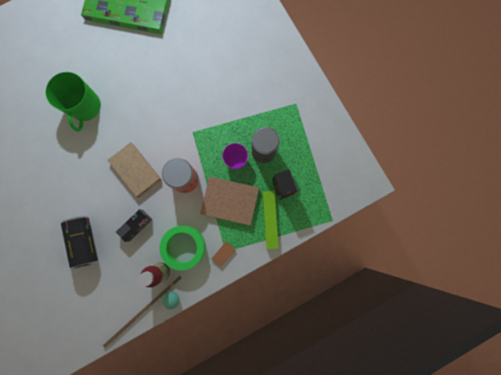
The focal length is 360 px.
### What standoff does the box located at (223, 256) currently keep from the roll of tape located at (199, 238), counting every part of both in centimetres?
Roughly 2.1 centimeters

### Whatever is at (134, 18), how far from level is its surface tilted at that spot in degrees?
Roughly 0 deg

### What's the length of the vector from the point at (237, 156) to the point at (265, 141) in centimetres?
Roughly 13.6 centimeters

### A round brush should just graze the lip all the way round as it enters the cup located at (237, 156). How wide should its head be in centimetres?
Roughly 6.3 centimeters

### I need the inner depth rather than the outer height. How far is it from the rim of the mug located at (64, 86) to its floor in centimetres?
Roughly 9.8 centimeters

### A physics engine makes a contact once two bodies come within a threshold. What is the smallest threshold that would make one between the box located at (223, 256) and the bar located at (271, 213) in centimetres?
Roughly 8.0 centimeters

